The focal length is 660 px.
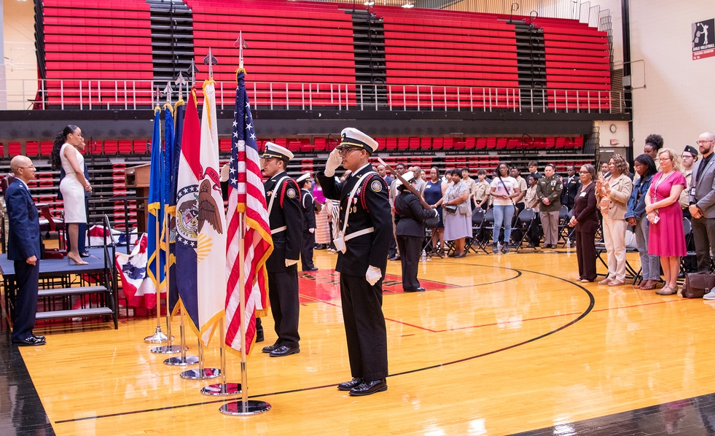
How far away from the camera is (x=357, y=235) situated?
4344mm

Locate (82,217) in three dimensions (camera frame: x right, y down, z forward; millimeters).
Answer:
(-2862, -4, 6905)

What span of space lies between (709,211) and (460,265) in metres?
4.55

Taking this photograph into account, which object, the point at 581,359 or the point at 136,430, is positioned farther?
the point at 581,359

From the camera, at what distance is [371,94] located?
1968 centimetres

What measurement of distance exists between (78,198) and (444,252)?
7387mm

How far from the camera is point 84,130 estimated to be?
15.2m

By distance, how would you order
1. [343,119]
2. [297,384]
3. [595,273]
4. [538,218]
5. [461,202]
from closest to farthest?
[297,384], [595,273], [461,202], [538,218], [343,119]

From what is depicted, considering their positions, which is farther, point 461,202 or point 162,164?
point 461,202

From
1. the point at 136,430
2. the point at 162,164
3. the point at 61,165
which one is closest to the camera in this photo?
the point at 136,430

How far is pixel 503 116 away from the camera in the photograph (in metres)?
19.9

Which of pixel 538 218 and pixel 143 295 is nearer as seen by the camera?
pixel 143 295

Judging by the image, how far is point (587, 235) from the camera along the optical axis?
8.85 metres

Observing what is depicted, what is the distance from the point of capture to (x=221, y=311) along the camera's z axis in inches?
174

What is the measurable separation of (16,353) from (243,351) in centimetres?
267

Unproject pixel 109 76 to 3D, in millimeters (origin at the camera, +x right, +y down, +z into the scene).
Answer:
(-6399, -3660, 17122)

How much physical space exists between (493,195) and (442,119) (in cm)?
710

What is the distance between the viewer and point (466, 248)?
1278cm

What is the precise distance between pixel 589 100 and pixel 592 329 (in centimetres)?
1778

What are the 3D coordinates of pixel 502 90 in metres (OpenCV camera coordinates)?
(4.73, -4.15, 21.69)

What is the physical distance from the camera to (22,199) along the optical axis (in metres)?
5.87

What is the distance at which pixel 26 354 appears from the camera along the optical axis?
552 cm

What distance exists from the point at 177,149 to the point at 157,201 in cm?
84
